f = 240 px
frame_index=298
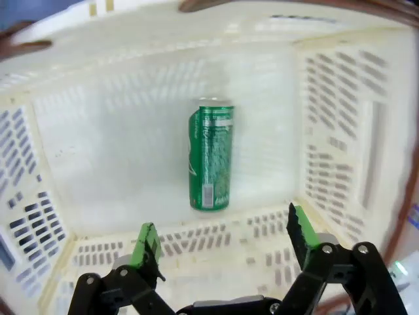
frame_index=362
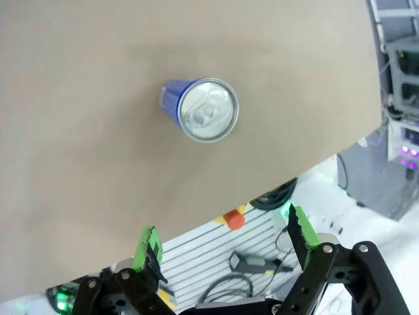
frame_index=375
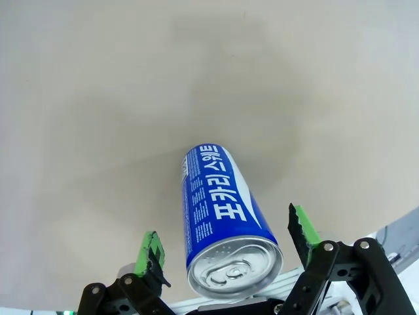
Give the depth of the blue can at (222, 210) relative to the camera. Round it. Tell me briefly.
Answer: About 12 cm.
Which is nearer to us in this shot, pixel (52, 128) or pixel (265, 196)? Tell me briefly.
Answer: Pixel (52, 128), by the look of it.
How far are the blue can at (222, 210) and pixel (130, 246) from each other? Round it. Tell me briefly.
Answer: 19 cm or so.
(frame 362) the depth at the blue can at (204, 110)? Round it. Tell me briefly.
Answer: Around 18 cm.
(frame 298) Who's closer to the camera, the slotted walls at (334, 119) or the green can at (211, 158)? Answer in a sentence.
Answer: The closer one is the slotted walls.
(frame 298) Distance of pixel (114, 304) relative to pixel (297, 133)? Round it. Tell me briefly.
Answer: Around 30 cm, point to point.
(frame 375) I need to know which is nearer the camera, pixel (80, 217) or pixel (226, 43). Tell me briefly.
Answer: Pixel (226, 43).
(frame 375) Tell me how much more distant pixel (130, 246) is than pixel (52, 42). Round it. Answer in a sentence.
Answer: Pixel (130, 246) is farther by 10 cm.
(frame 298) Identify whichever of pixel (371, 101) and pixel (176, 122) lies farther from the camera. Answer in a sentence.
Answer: Pixel (176, 122) is deeper.
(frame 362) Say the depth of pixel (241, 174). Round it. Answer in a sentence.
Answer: Pixel (241, 174) sits about 37 cm away.
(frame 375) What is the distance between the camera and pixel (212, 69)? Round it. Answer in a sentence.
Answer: Its depth is about 19 cm.
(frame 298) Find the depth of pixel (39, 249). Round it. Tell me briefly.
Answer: Roughly 23 cm.
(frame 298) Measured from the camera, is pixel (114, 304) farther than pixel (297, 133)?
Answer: No.
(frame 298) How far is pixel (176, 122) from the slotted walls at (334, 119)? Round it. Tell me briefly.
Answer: About 19 cm.
